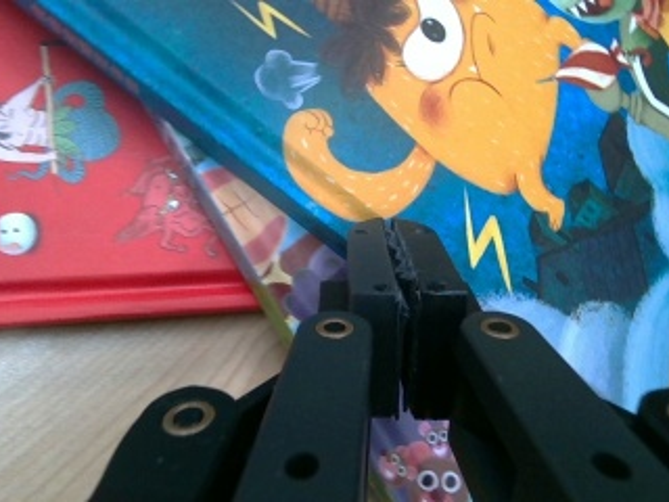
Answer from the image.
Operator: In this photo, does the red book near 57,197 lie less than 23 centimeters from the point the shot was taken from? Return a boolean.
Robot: true
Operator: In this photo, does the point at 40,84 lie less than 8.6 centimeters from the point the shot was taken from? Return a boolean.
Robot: false
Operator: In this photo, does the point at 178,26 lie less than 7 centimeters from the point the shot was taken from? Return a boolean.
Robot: false
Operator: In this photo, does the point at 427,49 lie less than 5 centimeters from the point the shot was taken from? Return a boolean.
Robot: false
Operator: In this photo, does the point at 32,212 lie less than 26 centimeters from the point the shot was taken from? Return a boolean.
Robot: true
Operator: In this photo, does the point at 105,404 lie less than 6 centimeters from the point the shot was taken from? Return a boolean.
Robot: false
